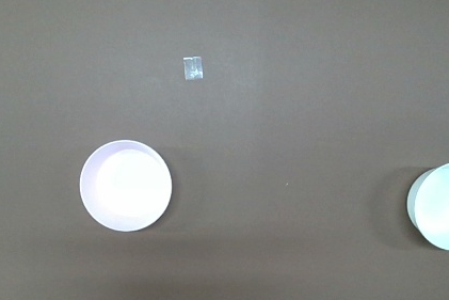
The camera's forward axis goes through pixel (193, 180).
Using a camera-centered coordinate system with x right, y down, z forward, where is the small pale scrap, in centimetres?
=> 0.1, -15.5, 54.6
